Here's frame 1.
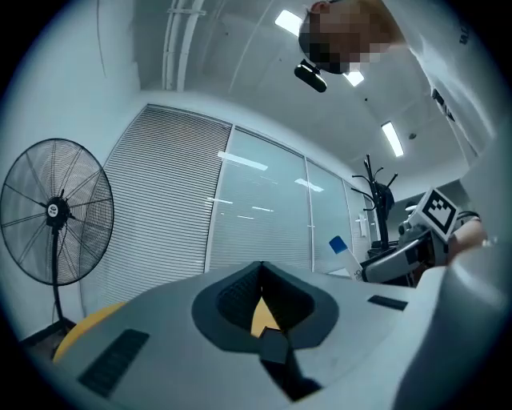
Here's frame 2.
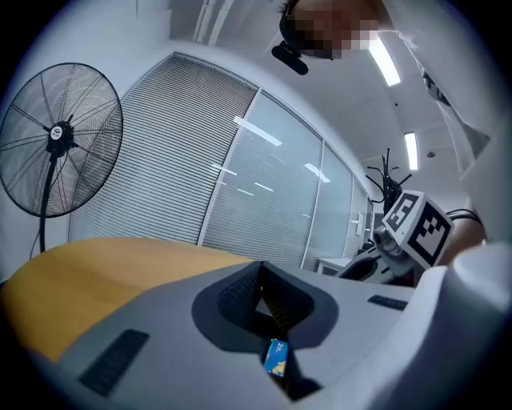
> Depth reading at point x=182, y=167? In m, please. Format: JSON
{"value_m": 0.745}
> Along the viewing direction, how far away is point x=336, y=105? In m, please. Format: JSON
{"value_m": 1.633}
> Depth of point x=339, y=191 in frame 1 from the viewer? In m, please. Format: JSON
{"value_m": 1.870}
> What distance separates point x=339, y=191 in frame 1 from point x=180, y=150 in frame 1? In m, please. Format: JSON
{"value_m": 2.344}
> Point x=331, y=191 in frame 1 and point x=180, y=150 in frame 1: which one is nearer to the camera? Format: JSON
{"value": "point x=180, y=150 in frame 1"}
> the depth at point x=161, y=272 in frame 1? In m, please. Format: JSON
{"value_m": 0.643}
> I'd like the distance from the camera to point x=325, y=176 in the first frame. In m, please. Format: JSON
{"value_m": 1.779}
